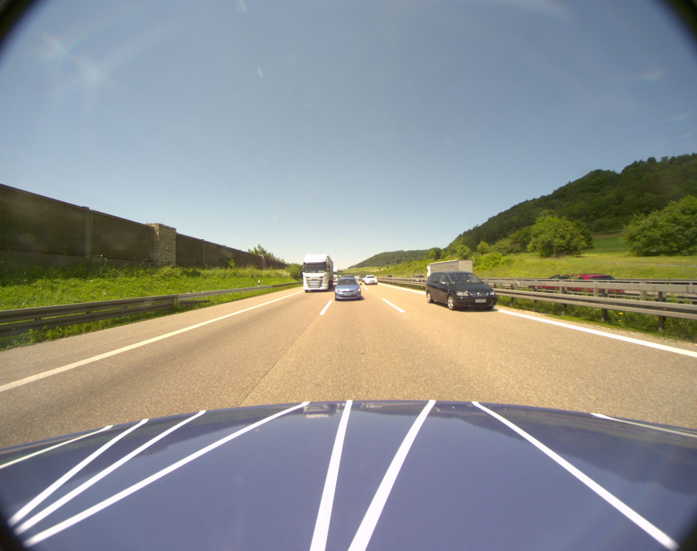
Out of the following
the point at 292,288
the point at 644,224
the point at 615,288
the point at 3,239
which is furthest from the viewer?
the point at 644,224

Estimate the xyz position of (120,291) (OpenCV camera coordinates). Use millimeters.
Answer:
(-12342, 727, 13159)

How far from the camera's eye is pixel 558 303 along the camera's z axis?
8.27 meters

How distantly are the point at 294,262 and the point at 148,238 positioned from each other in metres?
59.5

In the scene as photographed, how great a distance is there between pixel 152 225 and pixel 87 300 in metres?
10.3

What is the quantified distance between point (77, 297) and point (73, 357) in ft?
25.7

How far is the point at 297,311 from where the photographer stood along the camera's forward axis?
39.6 feet

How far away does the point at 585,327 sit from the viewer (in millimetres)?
7127

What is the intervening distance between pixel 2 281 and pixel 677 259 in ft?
225

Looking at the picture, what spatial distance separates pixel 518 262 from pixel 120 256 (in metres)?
59.4

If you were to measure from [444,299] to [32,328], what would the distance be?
13338mm

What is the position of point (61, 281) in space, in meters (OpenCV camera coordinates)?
(-13.26, 0.16, 11.25)

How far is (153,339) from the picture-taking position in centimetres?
714

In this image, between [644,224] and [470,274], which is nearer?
[470,274]

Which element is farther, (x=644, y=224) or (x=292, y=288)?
(x=644, y=224)

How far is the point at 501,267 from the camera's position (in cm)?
5302

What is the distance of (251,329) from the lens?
810 cm

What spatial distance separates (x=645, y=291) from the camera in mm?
5933

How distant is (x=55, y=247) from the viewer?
40.7 feet

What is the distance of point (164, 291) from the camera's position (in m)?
16.3

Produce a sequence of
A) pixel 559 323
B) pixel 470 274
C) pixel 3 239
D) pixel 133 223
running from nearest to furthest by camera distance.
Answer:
pixel 559 323 < pixel 3 239 < pixel 133 223 < pixel 470 274

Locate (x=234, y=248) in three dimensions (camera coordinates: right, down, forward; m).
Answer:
(-15.82, -4.01, 33.45)

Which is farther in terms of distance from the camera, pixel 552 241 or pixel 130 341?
pixel 552 241
